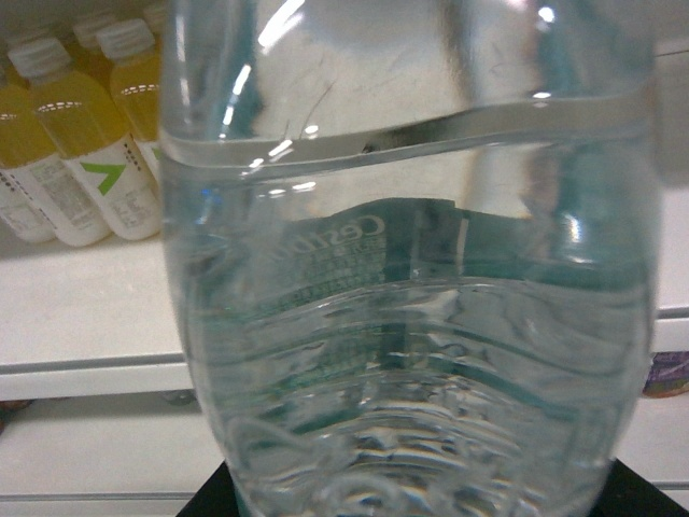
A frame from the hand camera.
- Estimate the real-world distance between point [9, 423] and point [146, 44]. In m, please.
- 0.666 m.
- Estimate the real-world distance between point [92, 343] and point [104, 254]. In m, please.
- 0.122 m.
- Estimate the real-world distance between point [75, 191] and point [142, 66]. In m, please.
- 0.159 m.
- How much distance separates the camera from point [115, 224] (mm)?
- 426 mm.
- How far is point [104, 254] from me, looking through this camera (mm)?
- 437 mm.
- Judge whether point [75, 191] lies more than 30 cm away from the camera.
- Yes.
